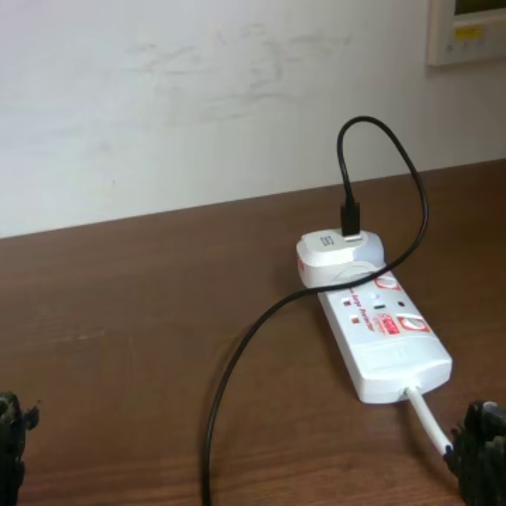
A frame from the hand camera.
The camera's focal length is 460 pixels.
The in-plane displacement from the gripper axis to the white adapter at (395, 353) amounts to 10.0 centimeters right and 11.8 centimeters down.
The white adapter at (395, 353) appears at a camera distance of 30.6 centimeters.
